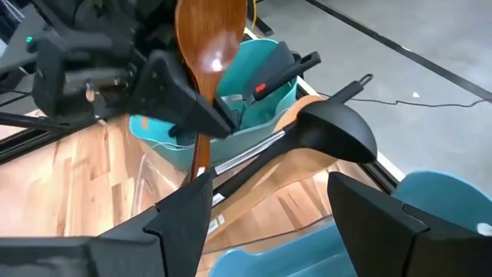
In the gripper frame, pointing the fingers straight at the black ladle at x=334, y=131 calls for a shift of 7 centimetres right and 2 centimetres down.
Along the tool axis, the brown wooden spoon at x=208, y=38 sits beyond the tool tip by 10 centimetres.
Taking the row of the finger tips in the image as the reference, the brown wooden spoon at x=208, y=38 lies above it.
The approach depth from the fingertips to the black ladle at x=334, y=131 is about 13 centimetres.
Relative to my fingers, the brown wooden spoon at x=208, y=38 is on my left.
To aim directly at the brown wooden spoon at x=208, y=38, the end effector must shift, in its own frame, up.
